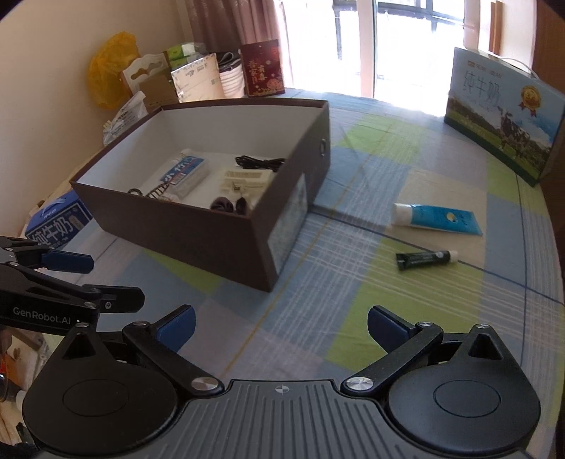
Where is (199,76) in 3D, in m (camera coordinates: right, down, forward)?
(-0.403, -0.841, 1.089)

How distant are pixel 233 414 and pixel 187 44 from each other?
5.235ft

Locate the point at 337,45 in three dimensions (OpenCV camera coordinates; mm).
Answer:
(370, -1267, 1308)

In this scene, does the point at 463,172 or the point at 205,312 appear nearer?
the point at 205,312

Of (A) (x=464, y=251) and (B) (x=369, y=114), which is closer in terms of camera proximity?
(A) (x=464, y=251)

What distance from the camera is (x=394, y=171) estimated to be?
0.386 m

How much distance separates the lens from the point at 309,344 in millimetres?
238

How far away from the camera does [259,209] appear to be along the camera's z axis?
205 millimetres

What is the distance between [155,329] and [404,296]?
247 millimetres

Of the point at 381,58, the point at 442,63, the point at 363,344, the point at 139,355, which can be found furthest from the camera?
the point at 381,58

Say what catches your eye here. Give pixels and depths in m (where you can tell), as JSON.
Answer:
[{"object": "blue tube", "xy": [438, 219], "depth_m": 0.293}, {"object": "milk carton", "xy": [501, 117]}, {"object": "dark scrunchie", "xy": [230, 205]}, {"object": "desk", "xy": [353, 300], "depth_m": 0.263}, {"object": "small dark green tube", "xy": [424, 258], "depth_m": 0.270}]

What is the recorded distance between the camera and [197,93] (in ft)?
3.699

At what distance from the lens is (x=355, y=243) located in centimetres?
31.0

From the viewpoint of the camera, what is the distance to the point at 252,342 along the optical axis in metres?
0.246

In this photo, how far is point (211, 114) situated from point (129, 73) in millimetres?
1190

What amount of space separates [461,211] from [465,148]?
0.712 ft

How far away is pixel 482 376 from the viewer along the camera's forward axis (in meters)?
0.049

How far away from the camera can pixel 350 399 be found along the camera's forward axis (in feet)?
0.169
